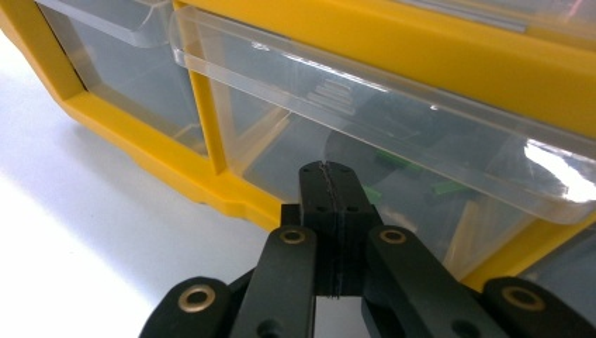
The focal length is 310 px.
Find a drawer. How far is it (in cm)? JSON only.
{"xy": [468, 171], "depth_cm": 6.8}
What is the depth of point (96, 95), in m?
0.190
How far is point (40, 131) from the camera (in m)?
0.206
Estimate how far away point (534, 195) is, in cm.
6.3
